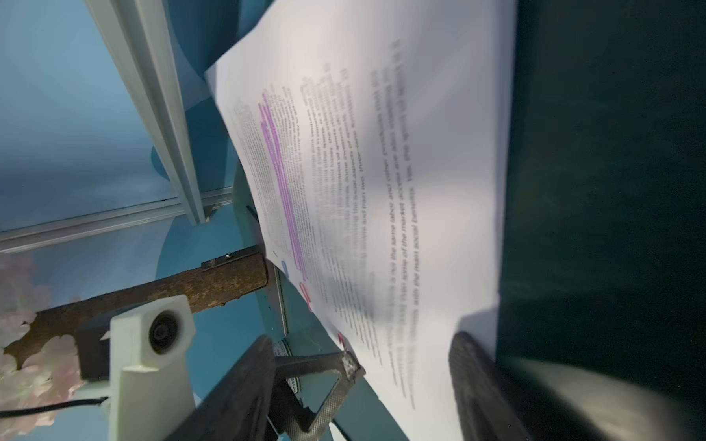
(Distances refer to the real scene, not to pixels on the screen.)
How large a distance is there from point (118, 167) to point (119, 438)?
427 millimetres

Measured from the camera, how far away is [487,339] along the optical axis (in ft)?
0.28

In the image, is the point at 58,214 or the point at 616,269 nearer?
the point at 616,269

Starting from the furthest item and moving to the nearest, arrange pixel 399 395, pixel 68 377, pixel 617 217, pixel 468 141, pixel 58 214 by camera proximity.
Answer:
pixel 58 214
pixel 68 377
pixel 399 395
pixel 468 141
pixel 617 217

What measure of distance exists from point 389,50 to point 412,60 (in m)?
0.01

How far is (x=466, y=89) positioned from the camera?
0.220ft

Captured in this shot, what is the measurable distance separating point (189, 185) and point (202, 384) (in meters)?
0.46

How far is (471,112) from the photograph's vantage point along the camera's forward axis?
6.8cm

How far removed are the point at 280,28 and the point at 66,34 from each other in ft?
0.70

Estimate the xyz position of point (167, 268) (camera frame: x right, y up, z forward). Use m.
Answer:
(-0.414, -0.098, 0.607)

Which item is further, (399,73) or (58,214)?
(58,214)

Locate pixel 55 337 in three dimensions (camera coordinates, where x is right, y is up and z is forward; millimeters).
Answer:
(-306, -112, 287)

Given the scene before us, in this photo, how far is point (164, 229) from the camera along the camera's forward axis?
624mm

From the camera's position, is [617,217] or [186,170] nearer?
[617,217]

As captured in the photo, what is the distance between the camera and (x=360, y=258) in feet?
0.44

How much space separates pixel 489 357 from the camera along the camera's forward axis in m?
0.08

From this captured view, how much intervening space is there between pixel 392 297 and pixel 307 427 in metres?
0.13

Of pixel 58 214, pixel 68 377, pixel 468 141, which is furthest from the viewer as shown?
pixel 58 214

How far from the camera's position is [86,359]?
0.15 meters

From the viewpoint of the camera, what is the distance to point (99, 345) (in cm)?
14.3

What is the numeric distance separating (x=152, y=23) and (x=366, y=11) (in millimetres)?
141

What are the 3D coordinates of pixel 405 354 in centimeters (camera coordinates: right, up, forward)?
(2.4, -5.5, 12.1)

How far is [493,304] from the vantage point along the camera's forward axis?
0.08 m
